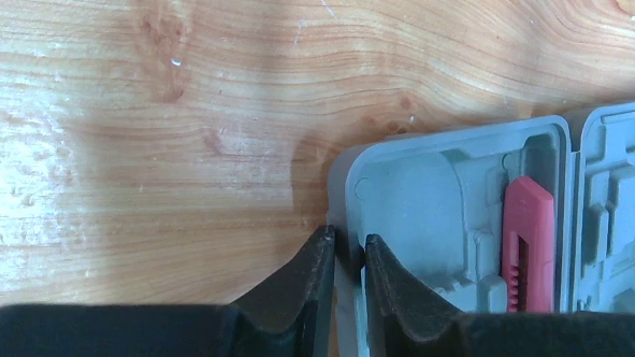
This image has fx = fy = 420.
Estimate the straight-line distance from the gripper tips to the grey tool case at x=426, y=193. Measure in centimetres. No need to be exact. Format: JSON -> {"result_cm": 5}
